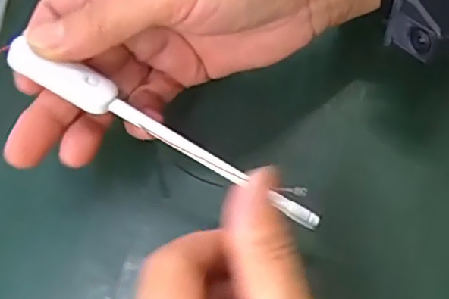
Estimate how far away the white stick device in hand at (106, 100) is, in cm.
23.6
